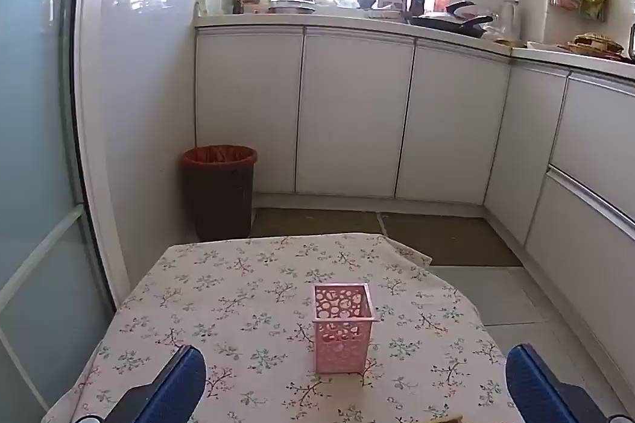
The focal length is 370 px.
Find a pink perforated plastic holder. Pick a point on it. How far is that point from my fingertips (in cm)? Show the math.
Where the fingertips would meet: pixel (357, 343), depth ≈ 13.1 cm
Pink perforated plastic holder: pixel (349, 348), depth ≈ 46.2 cm
Ahead = object depth − fingertip depth = 46.2 − 13.1 = 33.1 cm
Right of the fingertips ≈ -1.1 cm
Down from the fingertips ≈ 9.5 cm
Total distance = √(ahead² + right² + down²) = √(33.1² + (-1.1)² + 9.5²) = 34.5 cm
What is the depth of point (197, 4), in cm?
101.7
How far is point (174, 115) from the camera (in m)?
1.043
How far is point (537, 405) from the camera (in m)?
0.090
